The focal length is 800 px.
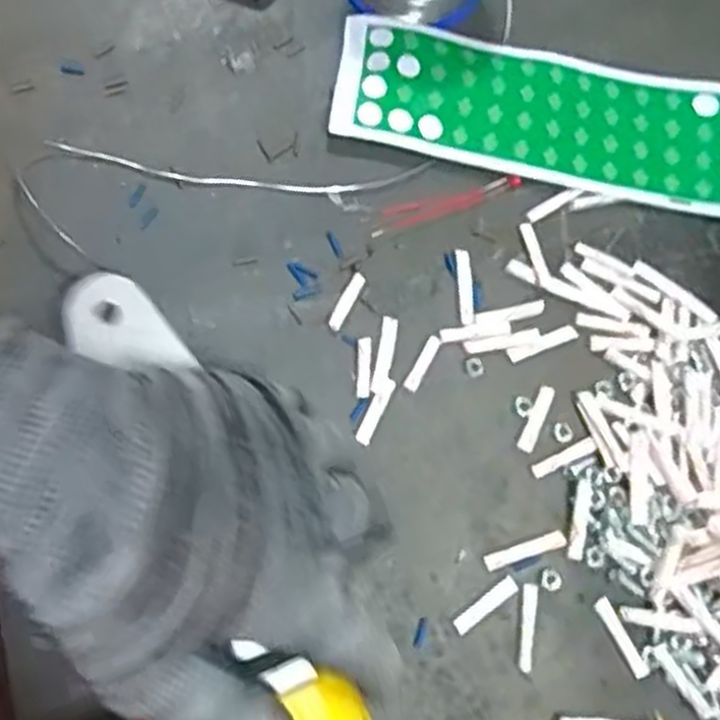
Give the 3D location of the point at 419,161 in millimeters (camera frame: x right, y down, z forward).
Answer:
(24, -85, 343)

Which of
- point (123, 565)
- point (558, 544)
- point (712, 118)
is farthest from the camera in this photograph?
point (712, 118)

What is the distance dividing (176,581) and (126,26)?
0.778ft

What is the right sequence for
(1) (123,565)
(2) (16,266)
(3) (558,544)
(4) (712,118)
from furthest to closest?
1. (4) (712,118)
2. (3) (558,544)
3. (2) (16,266)
4. (1) (123,565)

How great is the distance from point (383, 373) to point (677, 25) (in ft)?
0.719

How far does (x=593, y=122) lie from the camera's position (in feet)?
1.193

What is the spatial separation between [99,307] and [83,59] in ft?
0.395

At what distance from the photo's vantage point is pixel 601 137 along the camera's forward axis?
1.194 feet

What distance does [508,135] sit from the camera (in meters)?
0.350

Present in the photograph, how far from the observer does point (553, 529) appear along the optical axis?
0.335 metres

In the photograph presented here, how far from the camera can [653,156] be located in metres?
0.368

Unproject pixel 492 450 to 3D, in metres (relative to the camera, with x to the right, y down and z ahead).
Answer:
(0.047, 0.032, 0.336)

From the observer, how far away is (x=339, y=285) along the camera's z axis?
33.0 centimetres

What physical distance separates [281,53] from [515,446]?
0.189 metres

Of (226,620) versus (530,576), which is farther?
(530,576)

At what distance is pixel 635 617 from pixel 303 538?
0.160m

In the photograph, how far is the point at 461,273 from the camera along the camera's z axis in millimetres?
341

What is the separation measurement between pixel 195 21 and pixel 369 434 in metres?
0.190

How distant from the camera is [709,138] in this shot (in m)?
0.374

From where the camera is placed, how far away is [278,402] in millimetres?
273

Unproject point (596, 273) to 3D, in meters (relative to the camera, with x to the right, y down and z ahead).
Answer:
(0.093, -0.038, 0.355)

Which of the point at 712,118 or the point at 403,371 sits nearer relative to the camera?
the point at 403,371

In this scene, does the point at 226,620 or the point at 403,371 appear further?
the point at 403,371
